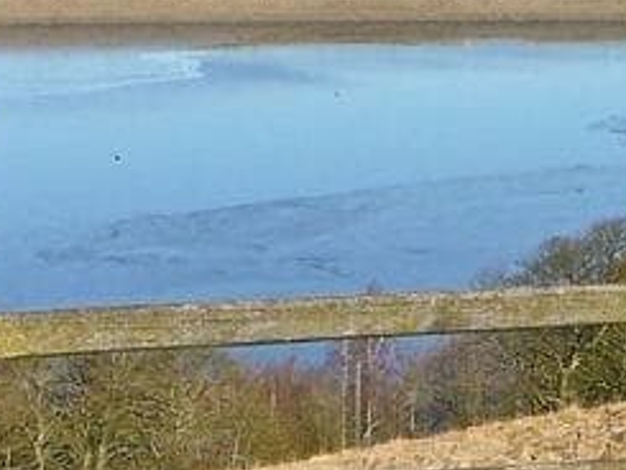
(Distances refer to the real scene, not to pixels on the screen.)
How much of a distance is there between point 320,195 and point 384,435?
22367mm

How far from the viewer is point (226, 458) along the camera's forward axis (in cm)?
2550

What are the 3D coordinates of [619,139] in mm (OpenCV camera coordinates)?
(10314, -3210, 62368)

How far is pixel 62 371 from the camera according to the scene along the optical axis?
26245 mm

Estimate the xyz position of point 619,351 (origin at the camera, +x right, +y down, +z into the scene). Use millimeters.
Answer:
(3732, 1417, 22688)

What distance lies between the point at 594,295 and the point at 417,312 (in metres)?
0.43

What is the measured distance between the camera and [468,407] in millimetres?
28926

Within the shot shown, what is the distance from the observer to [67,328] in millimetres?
4411

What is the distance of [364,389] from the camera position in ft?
105

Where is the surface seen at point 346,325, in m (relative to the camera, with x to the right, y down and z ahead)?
(0.08, 0.21, 4.44)

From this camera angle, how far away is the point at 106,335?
4443 mm

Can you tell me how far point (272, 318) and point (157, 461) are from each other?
19.8m

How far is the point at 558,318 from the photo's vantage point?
4.48 metres

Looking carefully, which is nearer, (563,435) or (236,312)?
(236,312)

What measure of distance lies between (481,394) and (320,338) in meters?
24.1

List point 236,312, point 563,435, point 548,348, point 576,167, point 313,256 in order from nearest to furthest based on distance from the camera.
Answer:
point 236,312 → point 563,435 → point 548,348 → point 313,256 → point 576,167

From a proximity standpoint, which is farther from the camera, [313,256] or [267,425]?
[313,256]

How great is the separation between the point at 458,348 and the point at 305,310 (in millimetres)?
26822

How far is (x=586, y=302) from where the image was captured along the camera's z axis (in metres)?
4.48

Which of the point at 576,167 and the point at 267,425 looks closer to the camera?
the point at 267,425

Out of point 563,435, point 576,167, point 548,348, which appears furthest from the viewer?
point 576,167

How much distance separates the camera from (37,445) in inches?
800

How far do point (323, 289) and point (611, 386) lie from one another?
53.5ft
